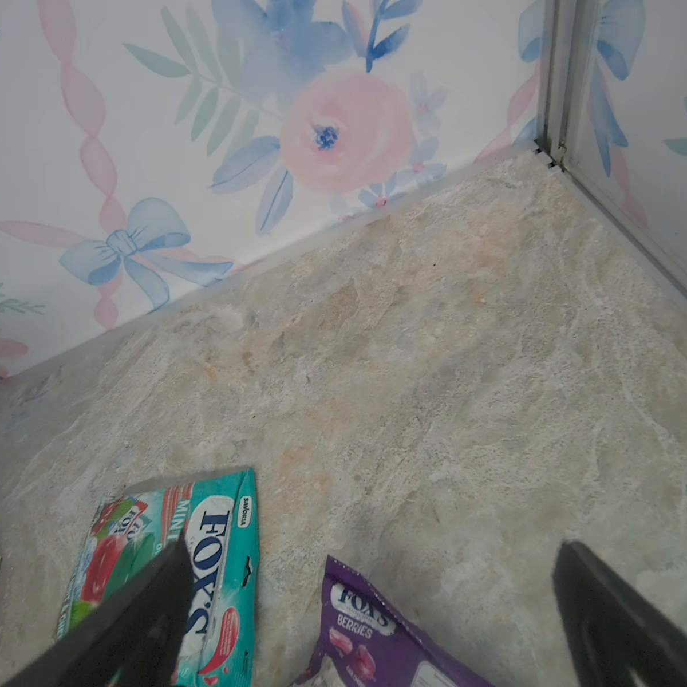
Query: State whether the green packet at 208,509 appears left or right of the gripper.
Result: For the green packet at 208,509, it's left.
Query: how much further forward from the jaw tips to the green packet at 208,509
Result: It's 6.1 inches.
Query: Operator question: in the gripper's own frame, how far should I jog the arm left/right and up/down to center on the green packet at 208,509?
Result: It's 5.0 inches to the left and 6.2 inches down.
